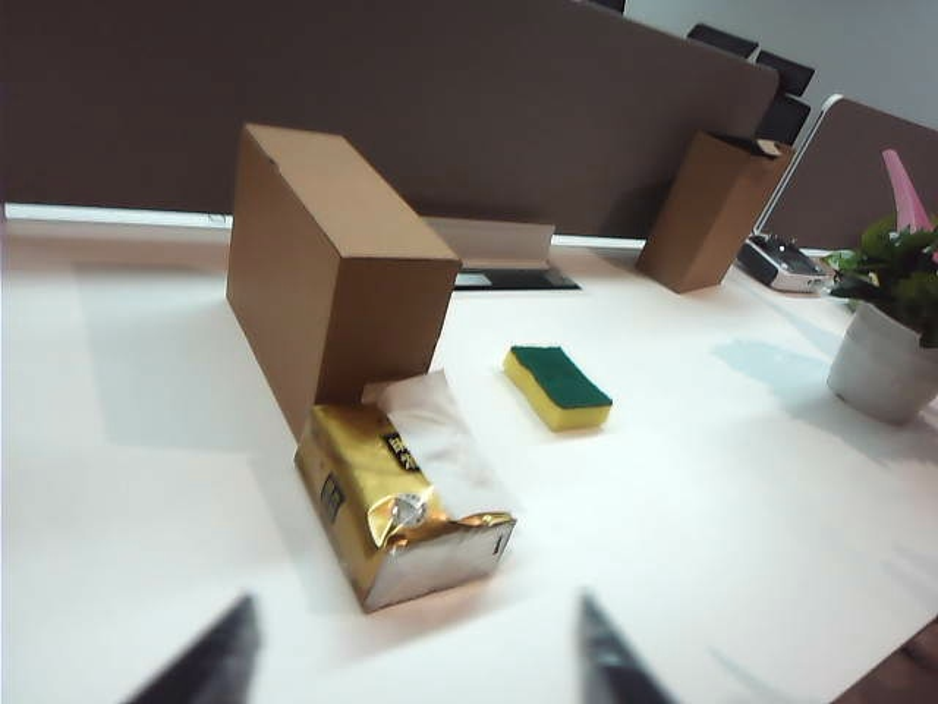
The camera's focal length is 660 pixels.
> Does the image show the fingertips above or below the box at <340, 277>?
The fingertips appear below the box at <340, 277> in the image.
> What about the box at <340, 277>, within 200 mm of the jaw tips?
no
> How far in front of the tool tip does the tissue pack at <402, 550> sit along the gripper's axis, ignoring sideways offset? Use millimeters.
About 221 mm along the axis.
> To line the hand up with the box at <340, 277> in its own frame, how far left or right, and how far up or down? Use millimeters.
The alignment correction needed for the box at <340, 277> in the end effector's frame is 84 mm left and 84 mm down.
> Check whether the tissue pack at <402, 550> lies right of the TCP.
no
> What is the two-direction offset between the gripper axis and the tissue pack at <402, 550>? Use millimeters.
Move the gripper 39 mm left and 211 mm down.
